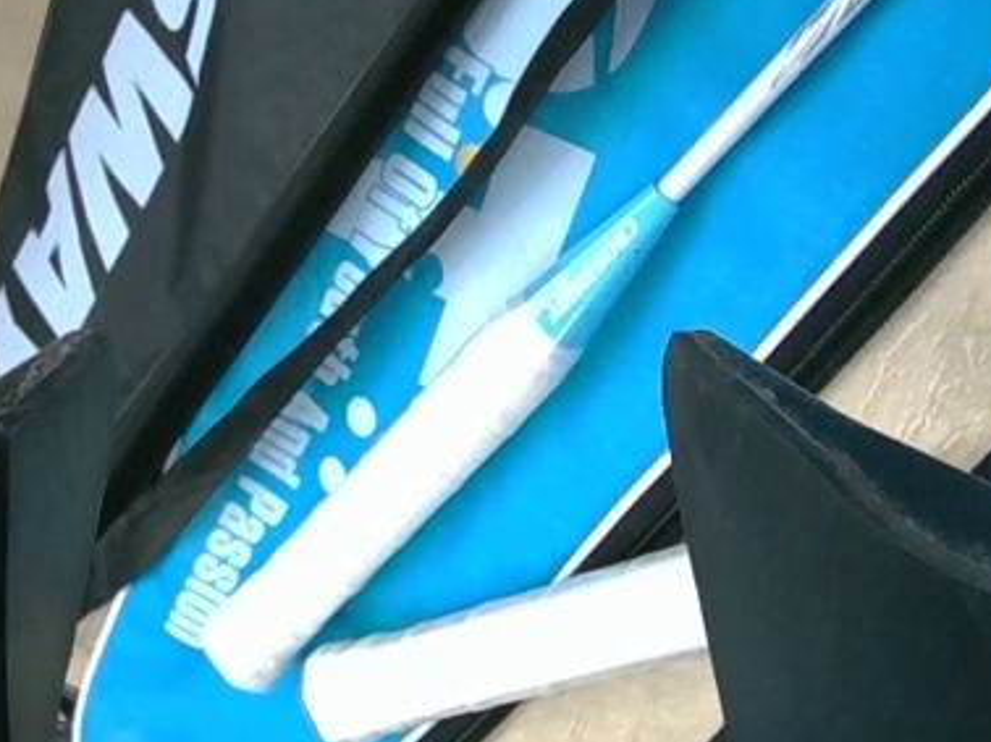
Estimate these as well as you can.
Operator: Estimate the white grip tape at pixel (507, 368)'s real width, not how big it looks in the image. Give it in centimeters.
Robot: 2.4
